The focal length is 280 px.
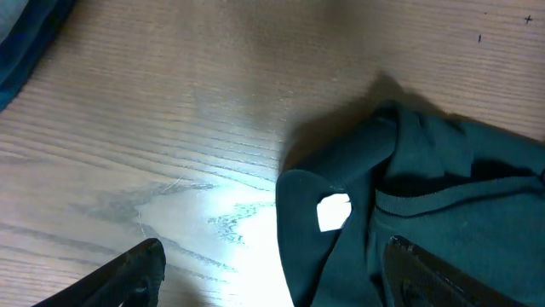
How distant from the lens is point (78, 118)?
0.222 meters

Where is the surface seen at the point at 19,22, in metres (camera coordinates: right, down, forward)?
(-0.154, -0.079, 0.166)

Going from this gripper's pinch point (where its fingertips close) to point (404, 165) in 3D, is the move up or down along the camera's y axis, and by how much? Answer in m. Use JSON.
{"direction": "up", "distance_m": 0.026}

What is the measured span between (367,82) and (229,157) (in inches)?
4.93

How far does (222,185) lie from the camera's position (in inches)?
9.08

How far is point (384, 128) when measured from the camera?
0.655 feet

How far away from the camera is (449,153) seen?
205 mm

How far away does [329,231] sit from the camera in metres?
0.233

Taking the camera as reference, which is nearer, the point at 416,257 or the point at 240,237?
the point at 416,257

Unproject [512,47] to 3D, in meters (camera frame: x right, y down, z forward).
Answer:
(0.184, -0.083, 0.213)

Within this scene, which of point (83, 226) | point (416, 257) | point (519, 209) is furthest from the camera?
point (83, 226)

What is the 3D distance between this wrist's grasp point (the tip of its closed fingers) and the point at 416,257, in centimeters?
4.5

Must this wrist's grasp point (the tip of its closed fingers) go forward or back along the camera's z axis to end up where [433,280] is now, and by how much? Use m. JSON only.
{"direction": "back", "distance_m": 0.028}

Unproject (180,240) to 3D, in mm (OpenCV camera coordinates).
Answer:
(-82, 74, 238)

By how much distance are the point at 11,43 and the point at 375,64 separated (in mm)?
246

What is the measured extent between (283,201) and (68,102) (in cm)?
19.1

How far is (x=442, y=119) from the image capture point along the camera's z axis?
0.210 meters

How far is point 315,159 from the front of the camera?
20.2 cm

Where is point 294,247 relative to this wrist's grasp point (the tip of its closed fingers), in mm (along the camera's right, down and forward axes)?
(17, 44, 136)

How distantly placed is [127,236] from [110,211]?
0.026m

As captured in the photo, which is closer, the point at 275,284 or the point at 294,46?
the point at 294,46

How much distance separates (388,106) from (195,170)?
164 millimetres

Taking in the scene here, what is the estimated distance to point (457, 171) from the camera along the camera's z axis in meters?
0.209

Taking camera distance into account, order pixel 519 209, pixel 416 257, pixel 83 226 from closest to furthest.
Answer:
pixel 416 257 → pixel 519 209 → pixel 83 226

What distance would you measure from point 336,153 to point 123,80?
0.175 m

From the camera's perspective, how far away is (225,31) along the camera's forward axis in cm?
21.2
